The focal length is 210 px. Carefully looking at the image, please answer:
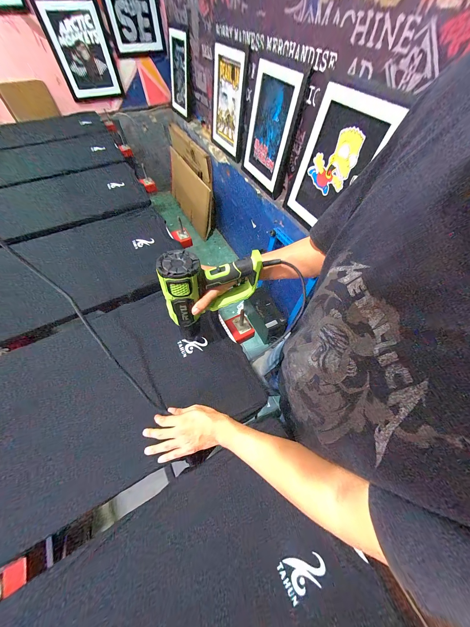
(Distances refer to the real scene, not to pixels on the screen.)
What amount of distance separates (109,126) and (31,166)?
659 millimetres

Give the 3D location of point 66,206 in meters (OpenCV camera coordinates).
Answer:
(-1.051, -0.667, 1.314)

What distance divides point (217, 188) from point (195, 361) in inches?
63.17

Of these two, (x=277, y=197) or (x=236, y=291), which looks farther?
(x=277, y=197)

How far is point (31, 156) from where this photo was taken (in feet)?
4.712

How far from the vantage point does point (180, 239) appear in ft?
2.967

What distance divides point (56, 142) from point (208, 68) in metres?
1.207

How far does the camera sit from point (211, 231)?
2214mm

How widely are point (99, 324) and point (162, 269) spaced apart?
368mm

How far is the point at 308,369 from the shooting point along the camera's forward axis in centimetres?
32.5

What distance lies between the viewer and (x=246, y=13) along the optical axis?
101.6 cm

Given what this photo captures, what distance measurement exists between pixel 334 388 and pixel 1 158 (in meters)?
2.178

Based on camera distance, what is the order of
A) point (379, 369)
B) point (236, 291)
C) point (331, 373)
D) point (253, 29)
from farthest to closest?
point (253, 29), point (236, 291), point (331, 373), point (379, 369)

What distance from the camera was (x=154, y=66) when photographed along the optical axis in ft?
5.787

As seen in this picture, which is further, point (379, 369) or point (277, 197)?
point (277, 197)

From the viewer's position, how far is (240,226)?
1.626m

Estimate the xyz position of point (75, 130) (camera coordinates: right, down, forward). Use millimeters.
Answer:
(-1198, -1373, 1582)

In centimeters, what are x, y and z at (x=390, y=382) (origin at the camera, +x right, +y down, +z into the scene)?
(13.5, 6.0, 18.4)

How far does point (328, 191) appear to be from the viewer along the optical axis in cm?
97.0

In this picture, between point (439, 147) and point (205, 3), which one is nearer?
point (439, 147)

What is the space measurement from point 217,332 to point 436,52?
0.949 metres

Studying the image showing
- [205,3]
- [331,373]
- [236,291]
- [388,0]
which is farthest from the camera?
[205,3]

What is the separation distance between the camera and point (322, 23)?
75.2 cm
